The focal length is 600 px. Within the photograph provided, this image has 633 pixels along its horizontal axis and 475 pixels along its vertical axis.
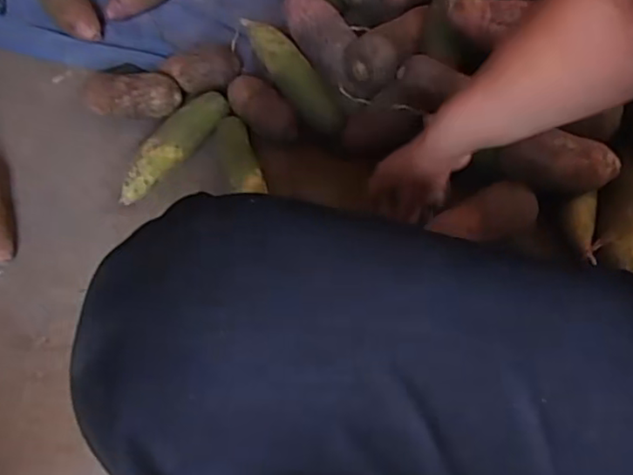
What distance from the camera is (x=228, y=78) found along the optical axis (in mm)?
903

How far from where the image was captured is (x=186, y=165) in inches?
34.24

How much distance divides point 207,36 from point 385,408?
90.6 centimetres

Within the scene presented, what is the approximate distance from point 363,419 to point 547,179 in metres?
0.573

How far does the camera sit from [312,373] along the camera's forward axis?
0.692ft

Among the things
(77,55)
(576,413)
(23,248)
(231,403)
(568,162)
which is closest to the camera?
(231,403)

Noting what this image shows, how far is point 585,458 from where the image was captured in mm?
255

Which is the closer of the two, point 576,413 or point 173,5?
point 576,413

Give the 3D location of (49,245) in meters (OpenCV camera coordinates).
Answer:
(-0.343, 0.010, 0.795)

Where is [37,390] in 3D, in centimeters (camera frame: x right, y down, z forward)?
(-31.5, 17.2, 70.5)

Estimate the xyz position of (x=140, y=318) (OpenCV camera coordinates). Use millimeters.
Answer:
(-58, 27, 205)

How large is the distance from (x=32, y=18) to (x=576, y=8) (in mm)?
1000

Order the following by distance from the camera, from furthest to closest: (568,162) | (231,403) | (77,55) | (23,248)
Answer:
(77,55), (23,248), (568,162), (231,403)

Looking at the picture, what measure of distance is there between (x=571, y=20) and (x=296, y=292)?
0.247 meters

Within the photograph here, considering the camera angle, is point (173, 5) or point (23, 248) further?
point (173, 5)

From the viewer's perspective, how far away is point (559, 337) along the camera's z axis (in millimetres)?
252

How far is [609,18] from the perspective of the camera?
322 millimetres

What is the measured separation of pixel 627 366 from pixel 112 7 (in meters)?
1.011

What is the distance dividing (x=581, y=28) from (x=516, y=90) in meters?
0.072

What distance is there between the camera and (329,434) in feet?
0.703

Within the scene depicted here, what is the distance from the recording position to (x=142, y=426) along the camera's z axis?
0.681ft

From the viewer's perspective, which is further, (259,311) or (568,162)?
(568,162)

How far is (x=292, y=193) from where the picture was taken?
870mm
